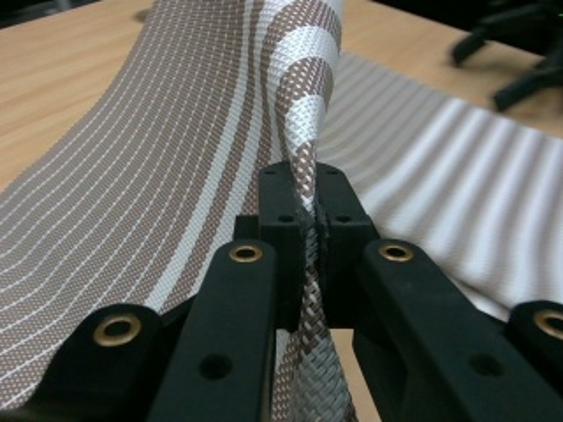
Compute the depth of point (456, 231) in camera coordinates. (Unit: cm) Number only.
23.9
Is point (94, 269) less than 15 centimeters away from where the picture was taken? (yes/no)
No
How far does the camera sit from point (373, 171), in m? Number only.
0.280
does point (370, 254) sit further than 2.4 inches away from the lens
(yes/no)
Yes
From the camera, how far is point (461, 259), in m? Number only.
0.215
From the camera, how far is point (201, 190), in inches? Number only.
8.1
